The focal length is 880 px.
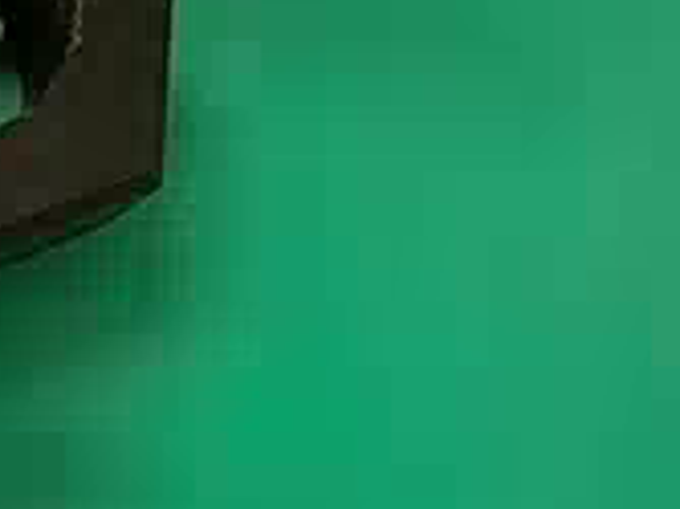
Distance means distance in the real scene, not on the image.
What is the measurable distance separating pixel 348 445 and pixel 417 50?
13.3 cm

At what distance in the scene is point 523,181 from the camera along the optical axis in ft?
1.004

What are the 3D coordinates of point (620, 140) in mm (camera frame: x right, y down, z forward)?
(105, -42, 325)

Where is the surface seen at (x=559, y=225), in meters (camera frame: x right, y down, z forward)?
(0.078, -0.010, 0.308)

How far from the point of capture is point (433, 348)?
0.924 feet

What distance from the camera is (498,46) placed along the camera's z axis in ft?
1.027

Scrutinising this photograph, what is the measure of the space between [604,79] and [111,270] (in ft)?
0.627

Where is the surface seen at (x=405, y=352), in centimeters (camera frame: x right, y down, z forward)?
(2.1, 3.1, 27.8)

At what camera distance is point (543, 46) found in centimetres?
32.0

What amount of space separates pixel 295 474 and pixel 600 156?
160 millimetres

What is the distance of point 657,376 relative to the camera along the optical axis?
1.015ft

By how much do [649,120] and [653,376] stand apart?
98mm

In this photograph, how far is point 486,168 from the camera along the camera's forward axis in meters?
0.302

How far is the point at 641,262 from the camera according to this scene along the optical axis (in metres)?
0.317

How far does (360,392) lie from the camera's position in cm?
27.1

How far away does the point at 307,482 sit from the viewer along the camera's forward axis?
26.0 cm
